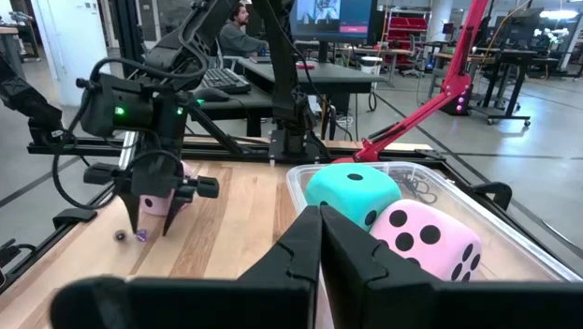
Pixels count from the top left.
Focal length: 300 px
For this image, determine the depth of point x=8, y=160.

2.7 m.

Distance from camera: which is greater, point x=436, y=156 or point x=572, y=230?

Point x=572, y=230.

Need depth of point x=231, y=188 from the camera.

0.6 m.

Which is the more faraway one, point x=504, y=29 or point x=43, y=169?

Point x=504, y=29.

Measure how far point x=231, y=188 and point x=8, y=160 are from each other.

3.1 m.

